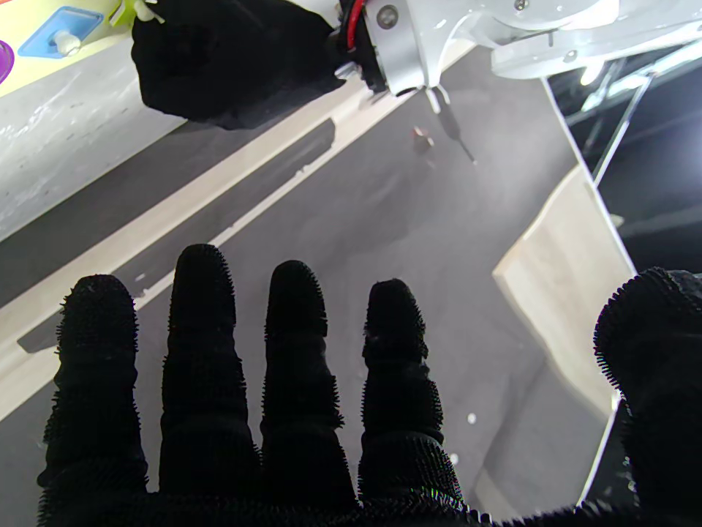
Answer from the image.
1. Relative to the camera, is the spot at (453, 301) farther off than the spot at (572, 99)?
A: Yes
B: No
B
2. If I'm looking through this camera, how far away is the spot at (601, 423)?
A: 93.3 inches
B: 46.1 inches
B
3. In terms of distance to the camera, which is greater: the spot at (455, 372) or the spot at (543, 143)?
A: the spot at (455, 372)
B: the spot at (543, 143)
B
